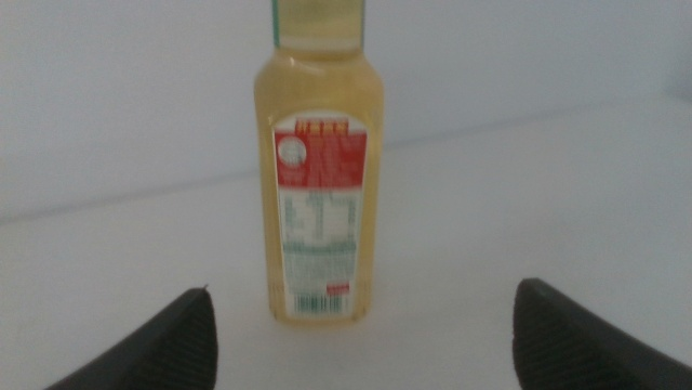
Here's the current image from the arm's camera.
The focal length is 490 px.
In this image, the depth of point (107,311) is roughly 29.5 cm.
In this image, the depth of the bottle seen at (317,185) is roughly 22.8 cm.
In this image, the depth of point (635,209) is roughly 41.1 cm.
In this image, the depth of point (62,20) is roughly 32.0 cm.
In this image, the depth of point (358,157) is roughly 22.2 cm.
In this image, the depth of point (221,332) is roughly 28.6 cm.
